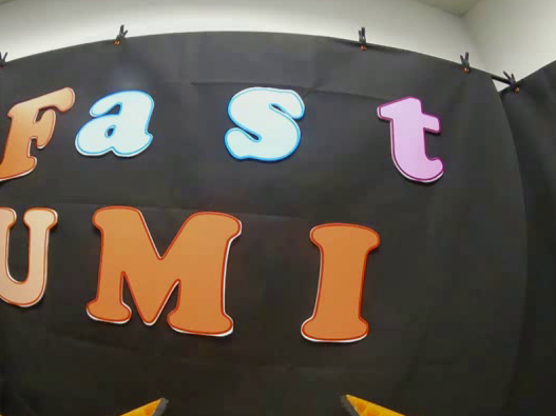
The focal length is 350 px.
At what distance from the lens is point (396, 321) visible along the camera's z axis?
2.354 feet

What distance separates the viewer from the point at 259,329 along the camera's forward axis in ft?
2.292

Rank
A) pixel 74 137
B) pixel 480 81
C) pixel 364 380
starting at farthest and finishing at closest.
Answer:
pixel 480 81
pixel 74 137
pixel 364 380

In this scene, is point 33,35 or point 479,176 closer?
point 479,176

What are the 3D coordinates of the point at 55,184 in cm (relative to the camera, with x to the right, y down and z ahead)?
(-57.3, -8.9, 74.1)

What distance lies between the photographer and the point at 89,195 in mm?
743

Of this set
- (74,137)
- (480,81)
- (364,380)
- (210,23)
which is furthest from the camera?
(210,23)

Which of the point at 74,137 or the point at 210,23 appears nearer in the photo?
the point at 74,137

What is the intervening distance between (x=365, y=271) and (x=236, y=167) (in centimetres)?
40.3

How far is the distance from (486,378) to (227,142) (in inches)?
38.89

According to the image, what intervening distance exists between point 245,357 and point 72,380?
1.527 ft

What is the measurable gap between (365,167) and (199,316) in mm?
558

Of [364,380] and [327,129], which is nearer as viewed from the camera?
[364,380]

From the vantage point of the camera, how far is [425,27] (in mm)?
1235

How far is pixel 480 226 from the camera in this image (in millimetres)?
791

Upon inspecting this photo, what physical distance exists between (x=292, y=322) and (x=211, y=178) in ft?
1.373

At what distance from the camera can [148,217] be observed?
740 mm

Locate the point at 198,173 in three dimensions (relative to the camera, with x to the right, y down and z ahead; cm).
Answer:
(-18.4, -9.6, 77.6)

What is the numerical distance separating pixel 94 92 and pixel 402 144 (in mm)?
860

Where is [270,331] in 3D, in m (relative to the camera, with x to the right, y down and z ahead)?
(-0.014, 0.308, 0.699)

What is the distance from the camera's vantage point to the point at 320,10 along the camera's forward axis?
1156 mm

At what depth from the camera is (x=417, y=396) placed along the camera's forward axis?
2.190 ft

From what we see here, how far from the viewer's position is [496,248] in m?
0.780
